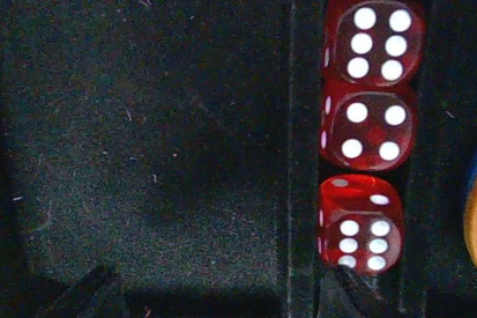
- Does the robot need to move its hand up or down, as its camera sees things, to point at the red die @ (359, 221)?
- up
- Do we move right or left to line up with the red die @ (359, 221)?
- right
